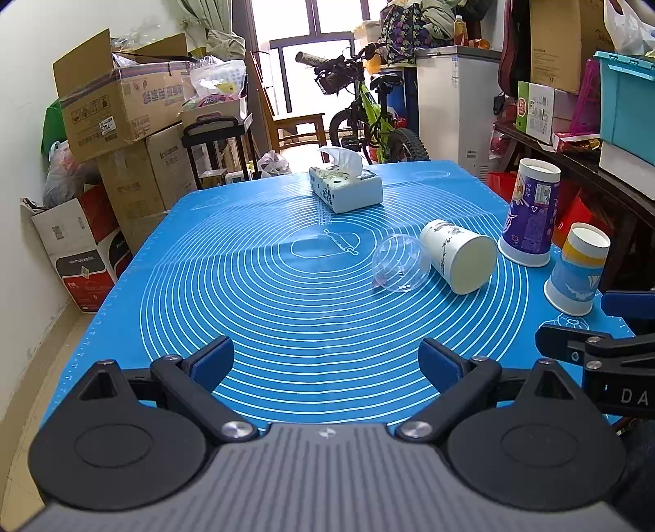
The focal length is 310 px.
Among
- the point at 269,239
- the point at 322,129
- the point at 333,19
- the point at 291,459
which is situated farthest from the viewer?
the point at 333,19

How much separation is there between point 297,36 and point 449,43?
1.634 m

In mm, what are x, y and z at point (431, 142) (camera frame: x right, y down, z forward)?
(624, -764, 1684)

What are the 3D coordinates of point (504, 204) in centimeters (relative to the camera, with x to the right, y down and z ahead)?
(31.0, -11.1, 47.0)

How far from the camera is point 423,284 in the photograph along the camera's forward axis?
0.329m

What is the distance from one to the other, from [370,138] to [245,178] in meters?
0.564

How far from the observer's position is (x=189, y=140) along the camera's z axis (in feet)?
2.605

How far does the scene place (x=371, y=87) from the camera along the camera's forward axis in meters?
0.923

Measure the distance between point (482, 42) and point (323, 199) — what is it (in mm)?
1409

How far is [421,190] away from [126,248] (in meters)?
1.016

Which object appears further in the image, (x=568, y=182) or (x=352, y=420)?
(x=568, y=182)

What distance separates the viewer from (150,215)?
85.6cm

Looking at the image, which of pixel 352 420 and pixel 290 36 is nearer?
pixel 352 420

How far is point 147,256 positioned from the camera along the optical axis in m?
0.456

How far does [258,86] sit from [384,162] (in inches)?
45.90

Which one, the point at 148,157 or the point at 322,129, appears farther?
the point at 322,129

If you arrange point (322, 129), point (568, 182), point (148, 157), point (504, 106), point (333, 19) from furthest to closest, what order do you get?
1. point (333, 19)
2. point (322, 129)
3. point (504, 106)
4. point (568, 182)
5. point (148, 157)

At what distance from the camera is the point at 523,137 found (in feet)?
2.998

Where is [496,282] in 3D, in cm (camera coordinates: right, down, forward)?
(19.2, 1.8, 31.3)

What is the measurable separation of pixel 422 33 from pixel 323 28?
135.6 cm

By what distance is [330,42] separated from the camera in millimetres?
2425

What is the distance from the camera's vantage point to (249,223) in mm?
502

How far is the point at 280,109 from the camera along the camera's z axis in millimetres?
2769
